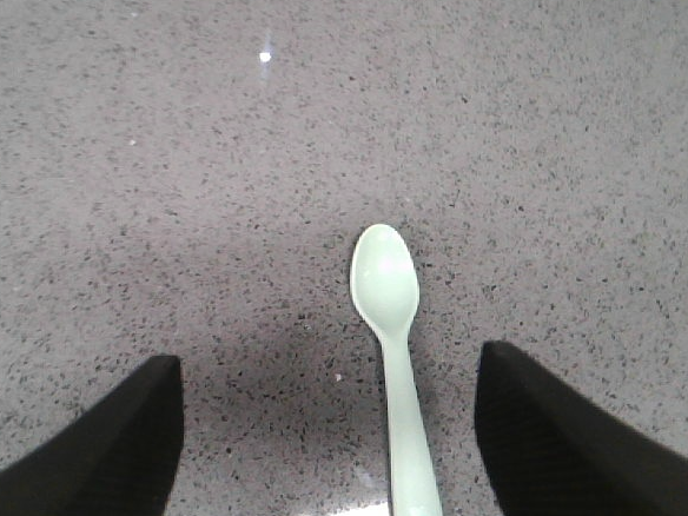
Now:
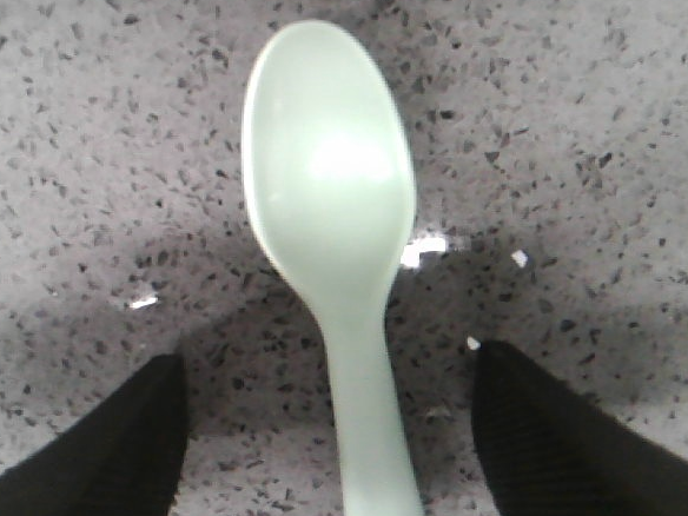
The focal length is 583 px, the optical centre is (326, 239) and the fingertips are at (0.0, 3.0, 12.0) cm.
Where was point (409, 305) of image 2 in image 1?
[416, 344]
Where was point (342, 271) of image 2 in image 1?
[388, 317]
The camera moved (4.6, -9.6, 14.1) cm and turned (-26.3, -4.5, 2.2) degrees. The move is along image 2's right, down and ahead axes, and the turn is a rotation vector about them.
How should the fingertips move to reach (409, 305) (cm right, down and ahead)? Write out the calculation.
Same point in image 1: (416, 344)
Lens distortion: small
Without the rotation = (416, 344) rotated by (26.3, 4.5, -2.2) degrees = (466, 66)
Parallax in y = 66 - 305 = -239 px
Pixels from centre = 66 - 239 = -173 px
Depth = (focal length · move down - pixels from centre · move ahead) / parallax = (583 · (-9.6) - (-173) · 14.1) / (-239) = (-5596.8 - (-2439.3)) / (-239) = -3157.5 / (-239) = 13.2 cm
Right of the camera = (x - centre x) · depth / focal length = (409 - 326) · 13.2 / 583 = 1.9 cm
Down from the camera = (y - centre y) · depth / focal length = (305 - 239) · 13.2 / 583 = 1.5 cm
From the fingertips = (right, down, depth) - fingertips = (1.9, 1.5, 13.2) - (0.0, 3.0, 12.0) = (1.9, -1.5, 1.2) cm
Would closing now pinch that exact spot? no
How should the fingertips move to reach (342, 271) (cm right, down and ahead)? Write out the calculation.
Same point in image 1: (388, 317)
Lens distortion: small
Without the rotation = (388, 317) rotated by (26.3, 4.5, -2.2) degrees = (437, 37)
Parallax in y = 37 - 271 = -234 px
Pixels from centre = 37 - 239 = -202 px
Depth = (focal length · move down - pixels from centre · move ahead) / parallax = (583 · (-9.6) - (-202) · 14.1) / (-234) = (-5596.8 - (-2848.2)) / (-234) = -2748.6 / (-234) = 11.7 cm
Right of the camera = (x - centre x) · depth / focal length = (342 - 326) · 11.7 / 583 = 0.3 cm
Down from the camera = (y - centre y) · depth / focal length = (271 - 239) · 11.7 / 583 = 0.6 cm
From the fingertips = (right, down, depth) - fingertips = (0.3, 0.6, 11.7) - (0.0, 3.0, 12.0) = (0.3, -2.4, -0.3) cm
Would closing now pinch that exact spot? no
